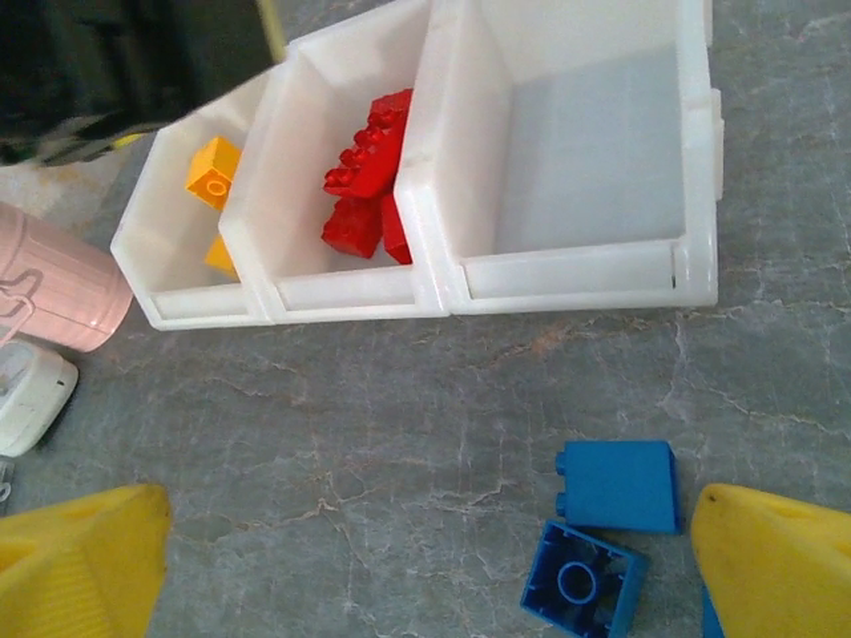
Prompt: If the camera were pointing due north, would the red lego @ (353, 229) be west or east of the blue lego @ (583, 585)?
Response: west

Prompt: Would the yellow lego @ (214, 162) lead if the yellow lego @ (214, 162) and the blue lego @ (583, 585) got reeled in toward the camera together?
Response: no

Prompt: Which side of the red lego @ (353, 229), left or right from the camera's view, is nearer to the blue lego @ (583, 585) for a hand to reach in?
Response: right

